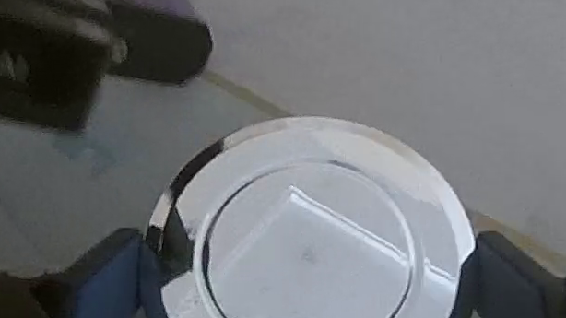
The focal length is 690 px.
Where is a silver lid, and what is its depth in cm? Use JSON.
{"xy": [313, 245], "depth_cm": 12.9}
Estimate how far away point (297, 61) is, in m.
0.216
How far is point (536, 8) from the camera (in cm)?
22.3
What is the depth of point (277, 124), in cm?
14.0
